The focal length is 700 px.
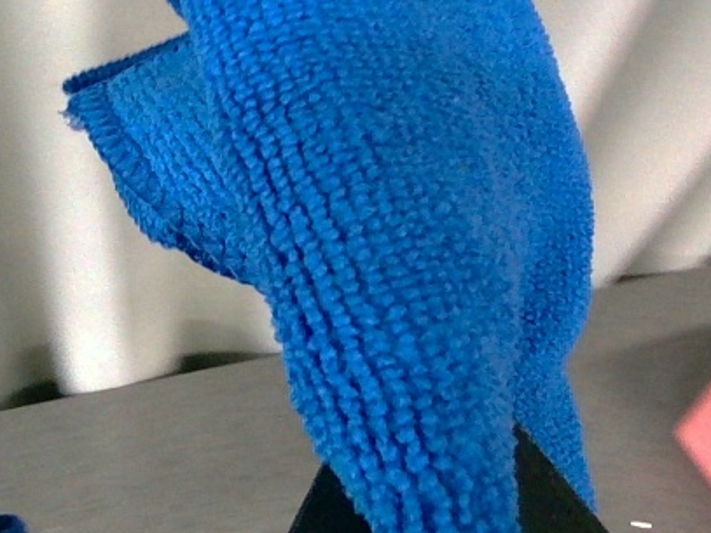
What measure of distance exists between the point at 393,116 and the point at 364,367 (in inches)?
1.32

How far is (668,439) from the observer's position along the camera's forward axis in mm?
634

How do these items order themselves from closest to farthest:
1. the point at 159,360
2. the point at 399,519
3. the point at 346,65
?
the point at 399,519, the point at 346,65, the point at 159,360

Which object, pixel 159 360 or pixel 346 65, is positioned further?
pixel 159 360

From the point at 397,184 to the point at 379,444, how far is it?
0.03 meters

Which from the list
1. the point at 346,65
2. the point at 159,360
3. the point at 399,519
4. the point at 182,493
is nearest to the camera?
the point at 399,519

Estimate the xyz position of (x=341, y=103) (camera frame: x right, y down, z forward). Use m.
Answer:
(-0.002, -0.020, 0.084)

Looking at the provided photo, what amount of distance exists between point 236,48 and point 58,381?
0.52m

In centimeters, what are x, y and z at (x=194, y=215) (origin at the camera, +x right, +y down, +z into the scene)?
(-2.5, -0.8, 10.6)

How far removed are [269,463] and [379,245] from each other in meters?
0.50

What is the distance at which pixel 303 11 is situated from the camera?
0.09 metres

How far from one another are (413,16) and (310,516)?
7.0 centimetres

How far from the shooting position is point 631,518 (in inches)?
22.52

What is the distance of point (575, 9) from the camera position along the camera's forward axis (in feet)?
1.37

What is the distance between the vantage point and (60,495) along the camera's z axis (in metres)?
0.50

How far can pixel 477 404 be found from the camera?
70 mm

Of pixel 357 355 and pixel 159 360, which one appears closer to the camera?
pixel 357 355

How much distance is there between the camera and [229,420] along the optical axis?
565 millimetres

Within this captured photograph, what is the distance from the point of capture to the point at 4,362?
0.51m

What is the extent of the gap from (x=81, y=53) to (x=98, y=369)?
271 mm

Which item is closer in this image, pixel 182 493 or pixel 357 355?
pixel 357 355

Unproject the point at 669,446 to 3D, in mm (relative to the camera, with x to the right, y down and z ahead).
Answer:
(282, 161, 630)

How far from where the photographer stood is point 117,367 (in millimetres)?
537
